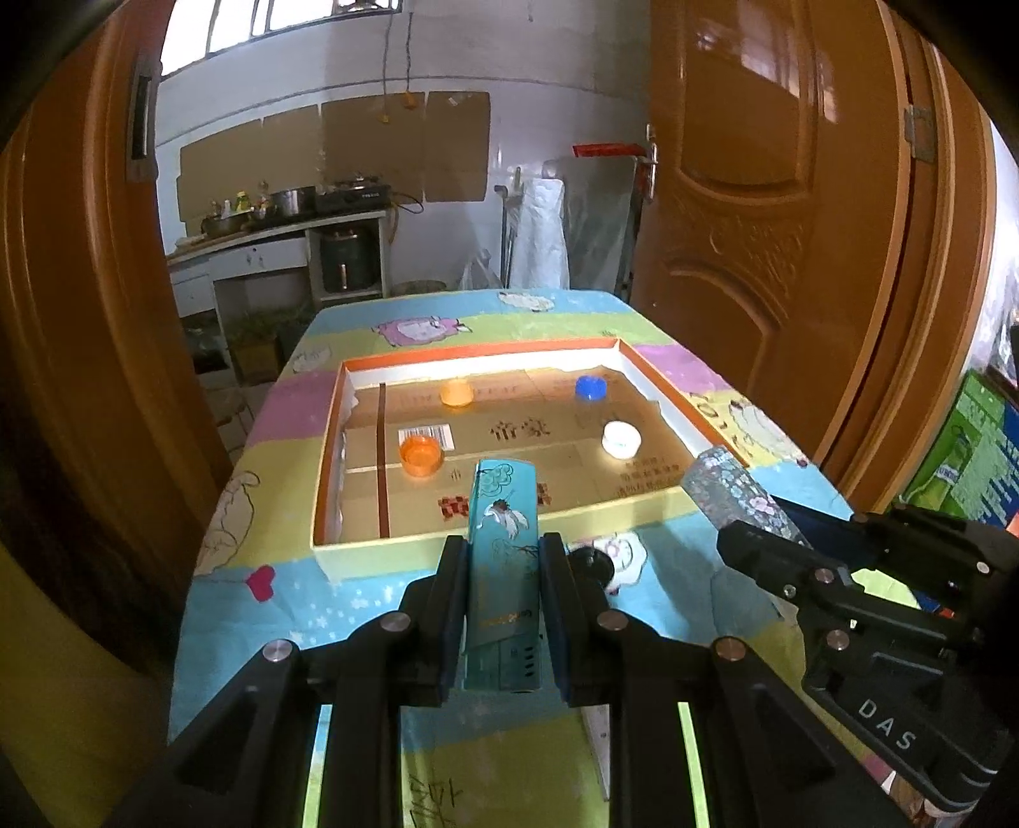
<question>If a flashlight at the white cap at <621, 438> were aimed straight at the orange cap at <419, 452>, which way across the photo would its beam point, left or right?
A) left
B) right</question>
<answer>A</answer>
<question>Approaching the white cap at <621, 438> to sweep it apart from the orange cap at <419, 452>: come at it from the right or left, in camera terms?
A) right
B) left</question>
<answer>B</answer>
